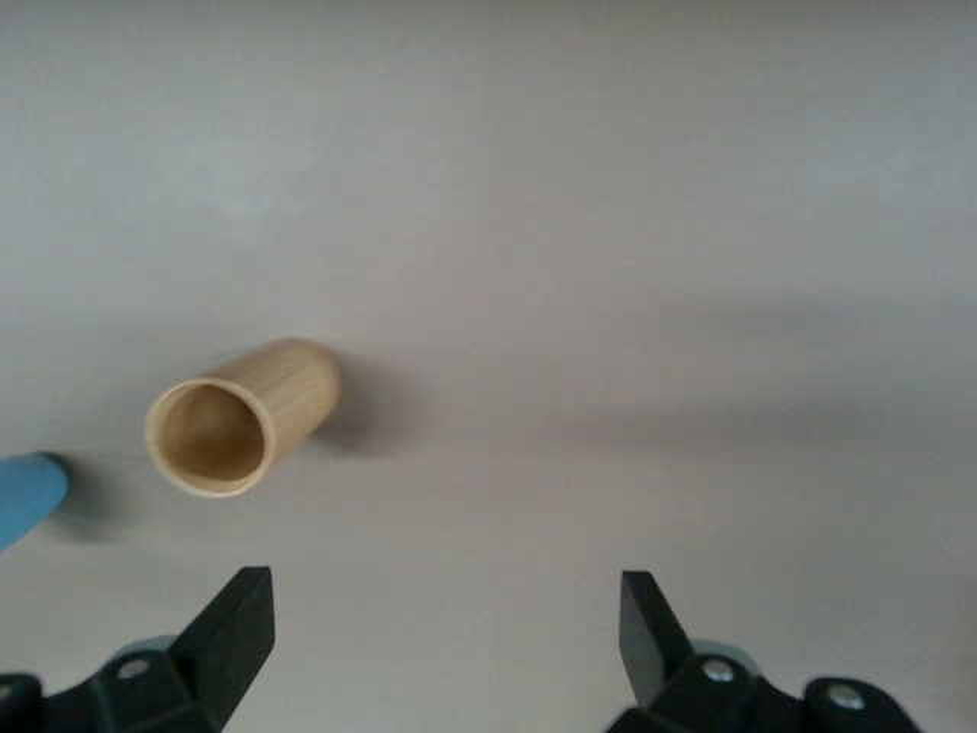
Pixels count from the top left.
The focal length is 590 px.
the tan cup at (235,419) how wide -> 78 mm
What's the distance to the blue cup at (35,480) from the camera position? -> 500 mm
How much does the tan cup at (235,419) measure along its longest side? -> 149 mm
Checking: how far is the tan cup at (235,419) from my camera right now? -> 461 mm
